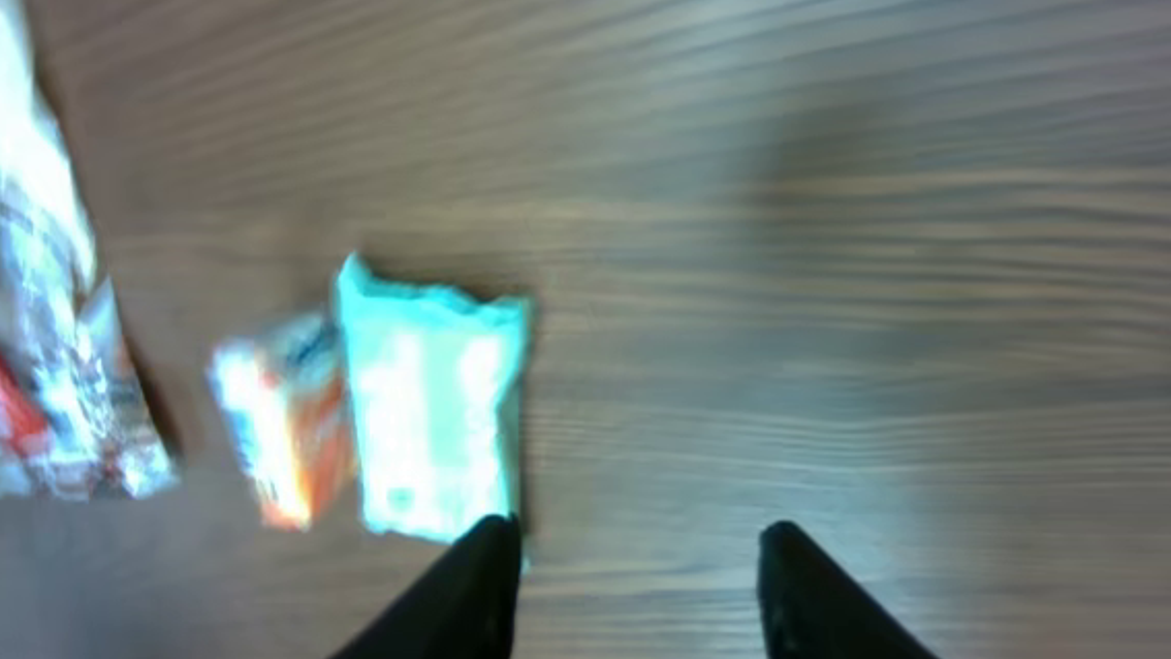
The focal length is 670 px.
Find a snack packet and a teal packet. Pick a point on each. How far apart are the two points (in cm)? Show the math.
Snack packet: at (275, 368), depth ≈ 24.5 cm
Teal packet: at (436, 343), depth ≈ 25.0 cm
Offset across the image ≈ 5.9 cm
Depth offset = 25.0 - 24.5 = 0.5 cm
Straight-line distance = sqrt(offset across the image^2 + depth offset^2) = sqrt(5.9^2 + 0.5^2) = 5.9 cm
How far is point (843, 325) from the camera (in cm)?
23.8
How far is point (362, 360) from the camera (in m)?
0.26
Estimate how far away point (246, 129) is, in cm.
26.6
